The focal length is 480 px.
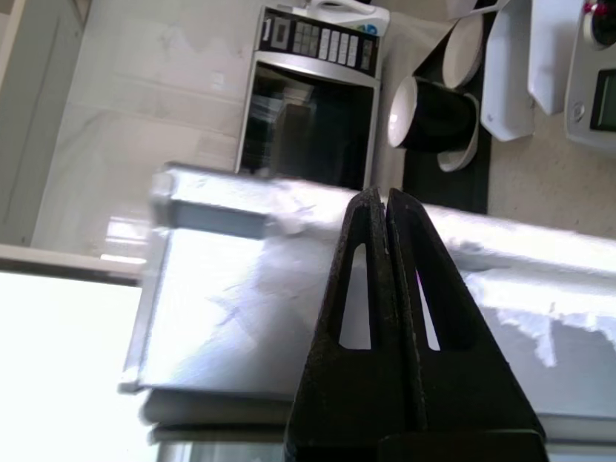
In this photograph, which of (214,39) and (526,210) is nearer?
(526,210)

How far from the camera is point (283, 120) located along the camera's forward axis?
960 mm

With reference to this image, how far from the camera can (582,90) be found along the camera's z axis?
0.358 meters

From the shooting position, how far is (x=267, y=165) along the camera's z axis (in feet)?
3.060

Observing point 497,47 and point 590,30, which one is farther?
point 497,47

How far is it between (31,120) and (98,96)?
26.6 centimetres

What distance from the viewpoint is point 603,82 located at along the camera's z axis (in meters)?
0.334

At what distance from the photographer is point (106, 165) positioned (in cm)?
134.3

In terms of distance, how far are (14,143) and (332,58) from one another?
710 mm

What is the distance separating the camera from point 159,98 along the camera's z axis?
4.600 feet

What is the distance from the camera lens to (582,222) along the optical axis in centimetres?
40.5

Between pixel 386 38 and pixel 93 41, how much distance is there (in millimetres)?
845

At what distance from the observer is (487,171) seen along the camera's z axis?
0.571 meters

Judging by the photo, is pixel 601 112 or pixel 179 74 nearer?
pixel 601 112

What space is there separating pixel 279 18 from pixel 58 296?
692mm

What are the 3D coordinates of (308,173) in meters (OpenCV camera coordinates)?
(0.003, -0.114, 0.958)

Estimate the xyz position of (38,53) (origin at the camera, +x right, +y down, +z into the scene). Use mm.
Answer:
(-608, -404, 1116)

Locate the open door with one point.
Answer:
[235,312]
